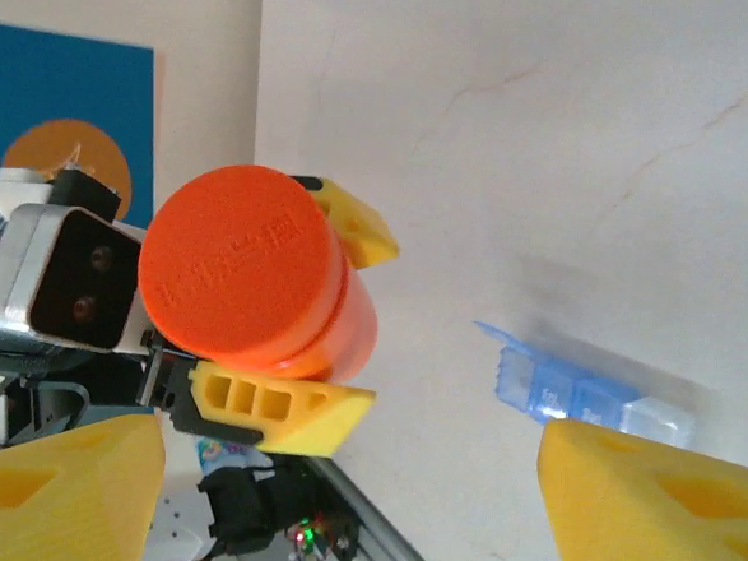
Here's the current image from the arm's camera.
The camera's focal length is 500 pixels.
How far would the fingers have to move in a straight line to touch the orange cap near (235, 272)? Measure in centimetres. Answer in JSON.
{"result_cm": 5.0}
